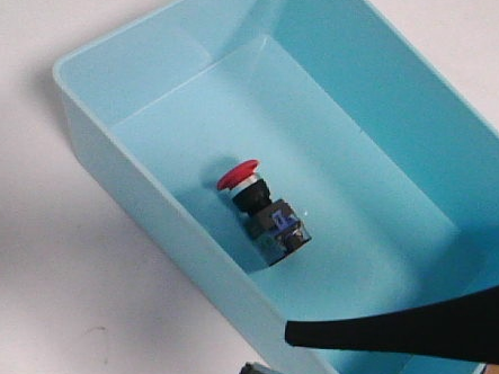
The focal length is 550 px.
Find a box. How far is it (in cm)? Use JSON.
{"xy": [420, 208], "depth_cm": 49.3}
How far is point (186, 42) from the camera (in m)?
0.41
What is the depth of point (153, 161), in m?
0.43
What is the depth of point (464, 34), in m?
0.59
